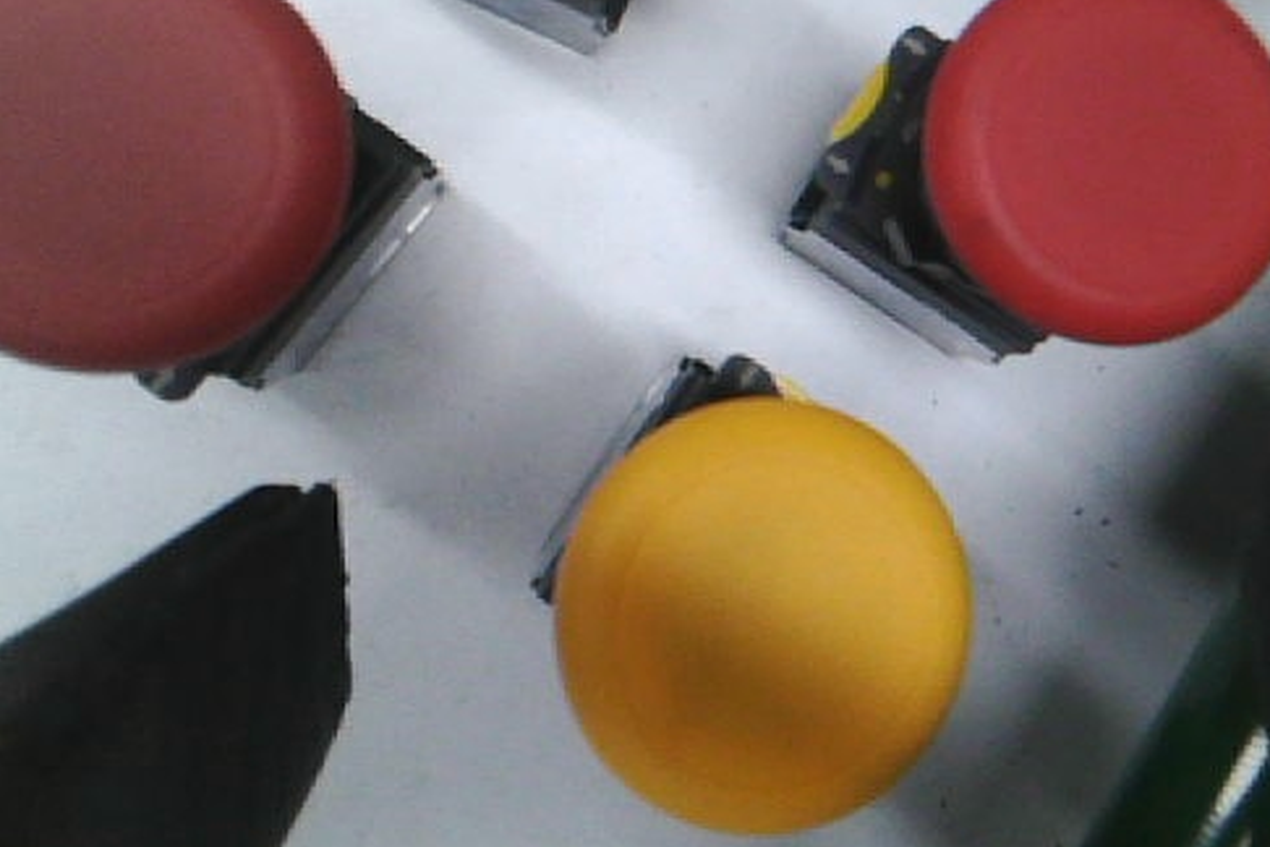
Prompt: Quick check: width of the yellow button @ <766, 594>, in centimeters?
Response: 3.8 cm

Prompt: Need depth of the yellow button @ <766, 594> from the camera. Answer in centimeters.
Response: 11.4 cm

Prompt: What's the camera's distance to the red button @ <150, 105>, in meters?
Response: 0.109 m

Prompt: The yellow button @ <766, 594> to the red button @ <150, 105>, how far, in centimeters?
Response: 6.7 cm

